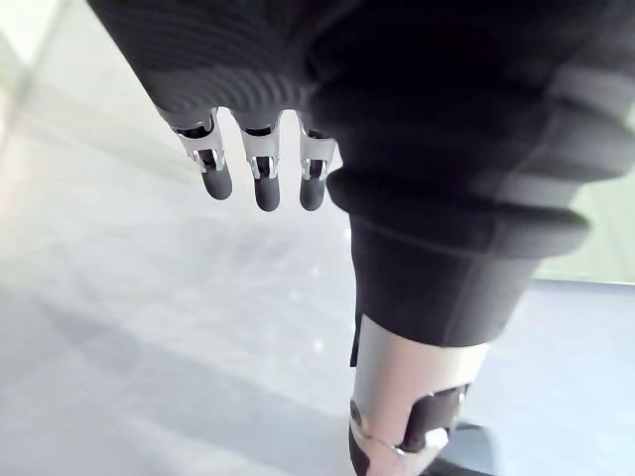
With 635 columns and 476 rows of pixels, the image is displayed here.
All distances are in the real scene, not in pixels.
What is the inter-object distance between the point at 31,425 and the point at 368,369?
0.408ft

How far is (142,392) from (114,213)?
0.075m

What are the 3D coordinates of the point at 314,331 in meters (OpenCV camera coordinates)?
(-0.005, 0.038, 0.133)

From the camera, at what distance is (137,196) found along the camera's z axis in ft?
0.440

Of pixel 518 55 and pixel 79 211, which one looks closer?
pixel 518 55

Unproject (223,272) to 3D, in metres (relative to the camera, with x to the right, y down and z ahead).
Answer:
(-0.045, 0.011, 0.133)

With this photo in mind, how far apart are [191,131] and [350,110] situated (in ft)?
0.263

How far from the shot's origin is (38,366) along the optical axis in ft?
0.364

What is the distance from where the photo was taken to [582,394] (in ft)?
0.446

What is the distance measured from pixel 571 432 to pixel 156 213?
20.6 centimetres

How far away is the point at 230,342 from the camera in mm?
126

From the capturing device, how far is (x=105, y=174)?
0.134 meters

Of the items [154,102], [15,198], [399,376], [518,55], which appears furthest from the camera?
[15,198]

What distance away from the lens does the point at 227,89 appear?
2.75 inches

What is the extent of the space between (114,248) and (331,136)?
0.373 ft

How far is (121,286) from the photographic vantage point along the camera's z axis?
0.407 ft

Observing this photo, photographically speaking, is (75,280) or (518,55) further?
(75,280)

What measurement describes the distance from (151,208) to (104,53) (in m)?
0.088

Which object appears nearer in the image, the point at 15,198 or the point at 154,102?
the point at 154,102

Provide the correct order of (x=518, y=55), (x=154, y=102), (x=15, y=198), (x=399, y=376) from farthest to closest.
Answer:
(x=15, y=198)
(x=154, y=102)
(x=399, y=376)
(x=518, y=55)

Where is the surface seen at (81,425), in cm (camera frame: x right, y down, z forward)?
(-8.8, 6.5, 10.8)

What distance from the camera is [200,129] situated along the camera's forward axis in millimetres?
115

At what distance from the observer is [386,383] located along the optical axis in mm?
67
